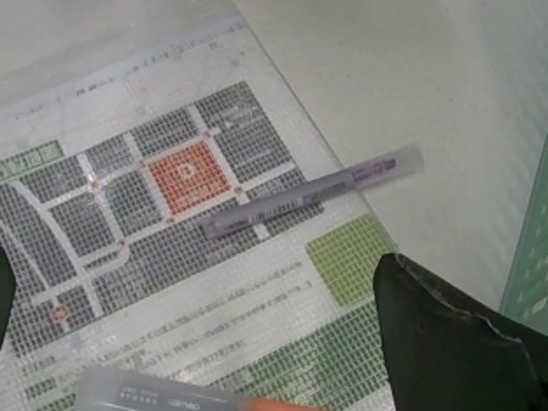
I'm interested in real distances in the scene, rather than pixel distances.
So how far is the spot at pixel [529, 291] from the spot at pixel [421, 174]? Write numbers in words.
eighty-eight millimetres
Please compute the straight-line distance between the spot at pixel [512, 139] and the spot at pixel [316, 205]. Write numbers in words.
one hundred seventeen millimetres
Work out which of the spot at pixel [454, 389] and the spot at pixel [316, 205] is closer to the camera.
the spot at pixel [454, 389]
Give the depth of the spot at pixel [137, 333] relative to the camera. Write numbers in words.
three hundred twenty-six millimetres
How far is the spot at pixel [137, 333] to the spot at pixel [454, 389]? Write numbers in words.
two hundred forty-one millimetres
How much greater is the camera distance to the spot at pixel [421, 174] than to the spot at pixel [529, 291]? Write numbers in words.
sixty millimetres
